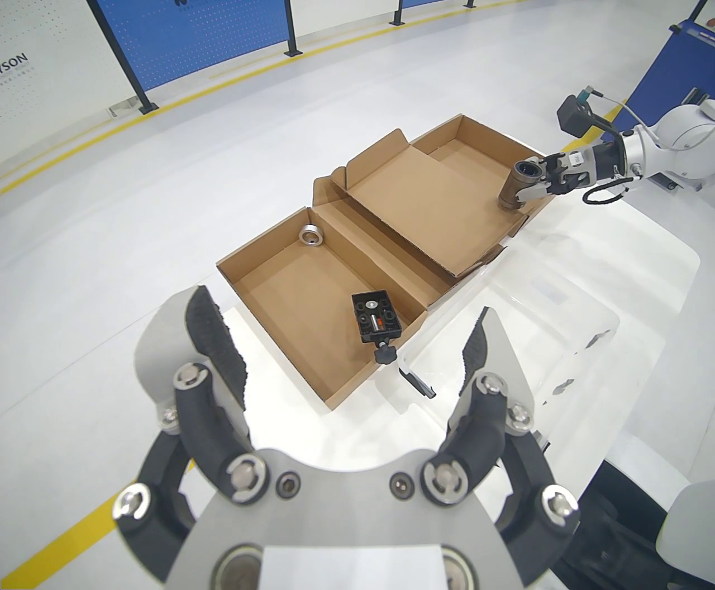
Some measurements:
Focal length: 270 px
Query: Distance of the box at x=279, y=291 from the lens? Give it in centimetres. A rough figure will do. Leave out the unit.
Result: 51
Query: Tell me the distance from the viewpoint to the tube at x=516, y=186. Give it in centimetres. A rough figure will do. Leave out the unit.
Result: 47
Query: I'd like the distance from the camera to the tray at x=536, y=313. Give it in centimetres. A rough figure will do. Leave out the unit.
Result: 48
